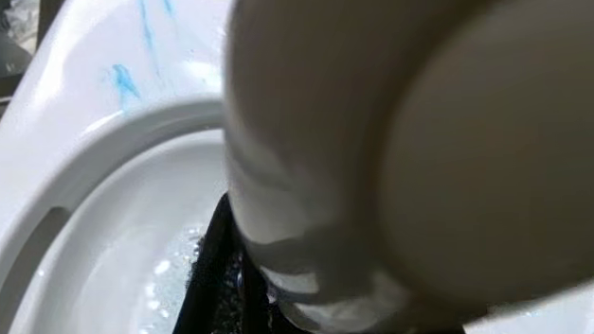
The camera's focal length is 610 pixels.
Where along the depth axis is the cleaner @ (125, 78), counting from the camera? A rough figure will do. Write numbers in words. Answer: thirty-nine centimetres
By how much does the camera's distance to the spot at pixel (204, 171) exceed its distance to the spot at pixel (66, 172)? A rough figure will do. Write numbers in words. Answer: eight centimetres
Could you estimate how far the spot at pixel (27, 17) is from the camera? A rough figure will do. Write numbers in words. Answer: sixty-five centimetres
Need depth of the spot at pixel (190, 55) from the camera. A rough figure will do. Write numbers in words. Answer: thirty-nine centimetres
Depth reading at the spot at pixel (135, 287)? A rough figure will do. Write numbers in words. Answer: fifty centimetres
